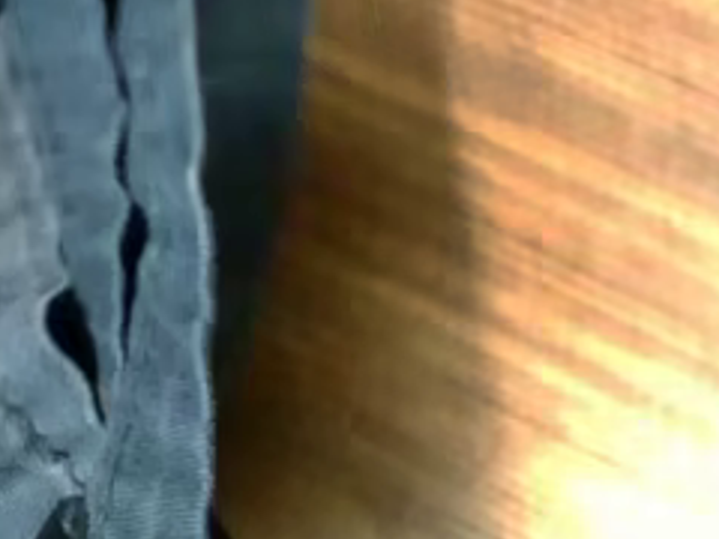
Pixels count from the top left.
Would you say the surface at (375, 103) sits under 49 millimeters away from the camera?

no

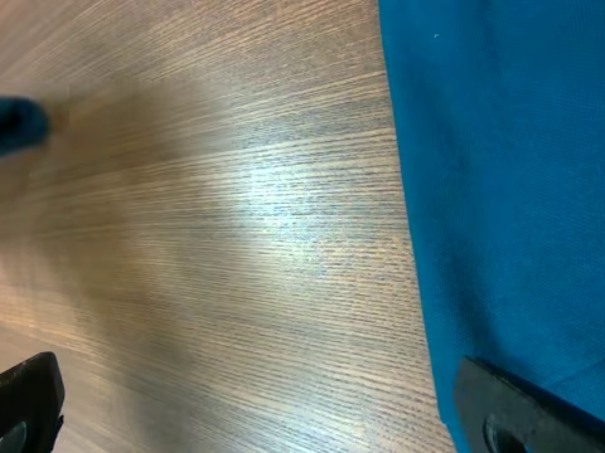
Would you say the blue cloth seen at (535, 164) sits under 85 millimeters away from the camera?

no

